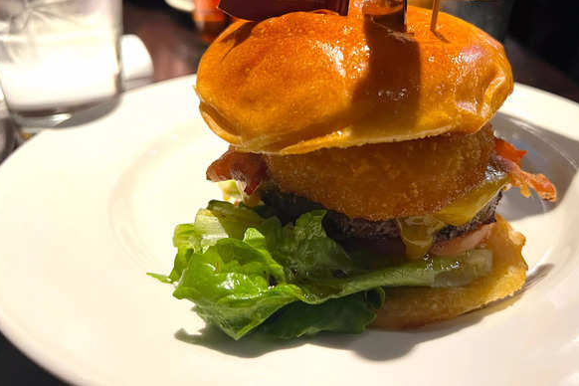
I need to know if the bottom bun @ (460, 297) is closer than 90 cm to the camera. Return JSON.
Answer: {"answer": true}
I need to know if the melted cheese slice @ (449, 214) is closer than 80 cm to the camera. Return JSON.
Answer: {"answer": true}
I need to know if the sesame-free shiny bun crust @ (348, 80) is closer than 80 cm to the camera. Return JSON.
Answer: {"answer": true}
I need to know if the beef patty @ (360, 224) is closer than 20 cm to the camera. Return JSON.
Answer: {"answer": false}
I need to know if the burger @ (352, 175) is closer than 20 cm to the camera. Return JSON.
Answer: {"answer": false}
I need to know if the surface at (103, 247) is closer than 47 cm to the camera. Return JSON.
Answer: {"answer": true}
